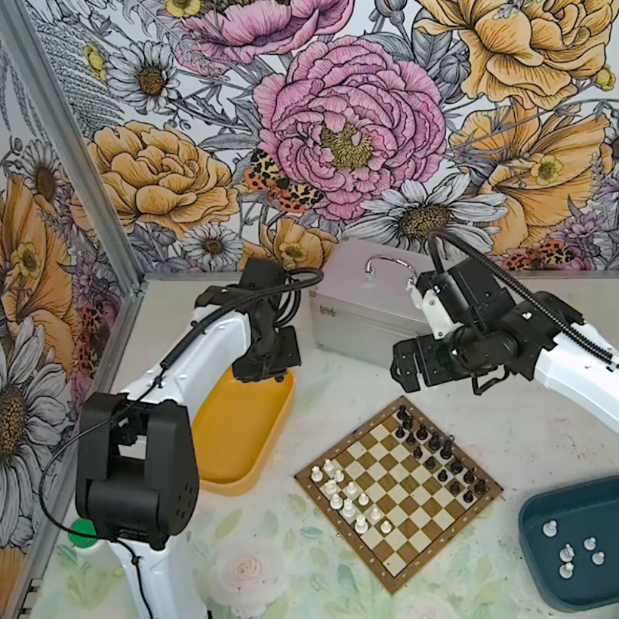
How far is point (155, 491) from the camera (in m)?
0.512
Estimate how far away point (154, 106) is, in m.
0.992
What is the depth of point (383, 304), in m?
0.987
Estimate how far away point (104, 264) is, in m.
1.186
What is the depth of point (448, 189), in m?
1.123
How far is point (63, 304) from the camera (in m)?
1.029
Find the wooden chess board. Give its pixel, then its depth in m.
(388, 491), 0.913 m
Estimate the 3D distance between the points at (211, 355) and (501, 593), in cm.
54.8
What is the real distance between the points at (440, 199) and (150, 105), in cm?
55.2
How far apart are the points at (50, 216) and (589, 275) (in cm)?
108.2
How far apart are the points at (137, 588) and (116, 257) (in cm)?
82.7
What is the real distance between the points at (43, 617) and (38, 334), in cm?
43.1
